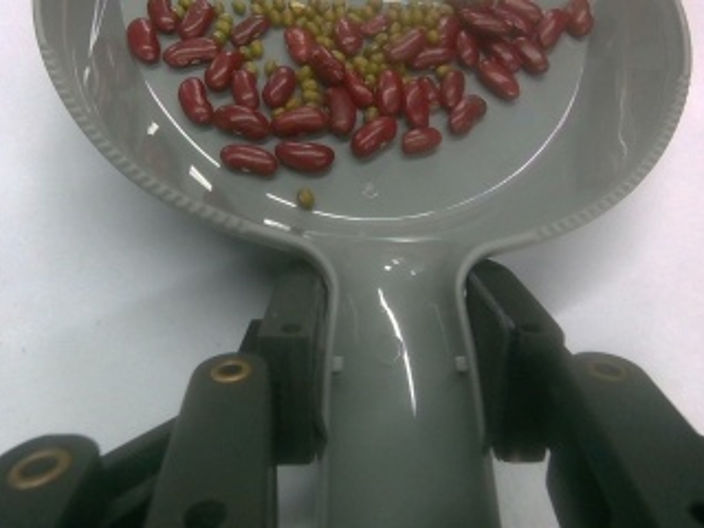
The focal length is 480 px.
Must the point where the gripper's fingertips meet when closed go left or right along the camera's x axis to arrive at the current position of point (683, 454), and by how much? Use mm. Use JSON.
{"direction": "right", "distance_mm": 28}

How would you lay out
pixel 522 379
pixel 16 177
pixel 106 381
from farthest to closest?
1. pixel 16 177
2. pixel 106 381
3. pixel 522 379

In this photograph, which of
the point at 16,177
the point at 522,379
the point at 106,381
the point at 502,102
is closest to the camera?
the point at 522,379

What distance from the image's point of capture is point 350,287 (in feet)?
0.312

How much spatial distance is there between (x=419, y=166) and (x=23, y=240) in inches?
4.39

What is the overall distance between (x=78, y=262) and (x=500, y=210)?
0.113 meters

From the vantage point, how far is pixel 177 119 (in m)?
0.133

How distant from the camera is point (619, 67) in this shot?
15.0cm

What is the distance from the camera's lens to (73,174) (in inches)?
5.35

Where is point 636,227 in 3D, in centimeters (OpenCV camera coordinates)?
(9.3, -1.2, 15.6)

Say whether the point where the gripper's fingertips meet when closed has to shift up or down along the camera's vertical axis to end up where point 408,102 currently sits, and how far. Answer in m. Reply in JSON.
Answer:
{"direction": "up", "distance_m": 0.057}

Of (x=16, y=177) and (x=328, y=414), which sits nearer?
(x=328, y=414)

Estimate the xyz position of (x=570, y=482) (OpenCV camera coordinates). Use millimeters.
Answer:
(30, 30, 65)

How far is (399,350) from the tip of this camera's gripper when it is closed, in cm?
2.7

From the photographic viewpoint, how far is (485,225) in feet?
0.397

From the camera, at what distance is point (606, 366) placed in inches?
2.73

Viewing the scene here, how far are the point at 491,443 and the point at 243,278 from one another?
2.90 inches

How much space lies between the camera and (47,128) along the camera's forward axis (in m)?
0.142

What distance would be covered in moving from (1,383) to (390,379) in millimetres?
93

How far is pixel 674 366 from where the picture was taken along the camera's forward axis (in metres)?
0.135

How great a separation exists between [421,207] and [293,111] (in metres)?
0.046

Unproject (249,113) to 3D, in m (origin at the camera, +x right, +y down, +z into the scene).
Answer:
(-0.029, -0.042, 0.133)

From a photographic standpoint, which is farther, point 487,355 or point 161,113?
point 161,113

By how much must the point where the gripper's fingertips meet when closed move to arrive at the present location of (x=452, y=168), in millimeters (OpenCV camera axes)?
(21, -35, 29)

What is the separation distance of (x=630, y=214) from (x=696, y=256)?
0.024m

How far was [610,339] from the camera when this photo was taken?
136mm

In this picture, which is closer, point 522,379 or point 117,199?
point 522,379
